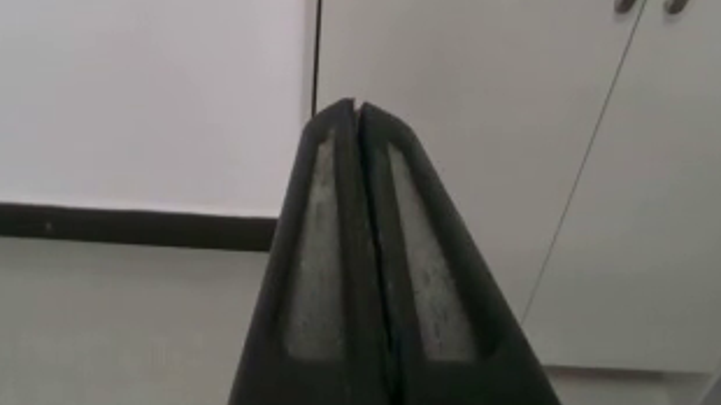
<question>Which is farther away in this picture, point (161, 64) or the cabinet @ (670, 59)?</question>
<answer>point (161, 64)</answer>
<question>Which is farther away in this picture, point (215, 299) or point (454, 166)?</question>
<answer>point (215, 299)</answer>
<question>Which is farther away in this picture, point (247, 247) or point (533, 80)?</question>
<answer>point (247, 247)</answer>
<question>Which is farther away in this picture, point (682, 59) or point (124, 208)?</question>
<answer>point (124, 208)</answer>
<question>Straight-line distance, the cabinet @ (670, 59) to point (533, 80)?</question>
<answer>about 9.5 centimeters</answer>
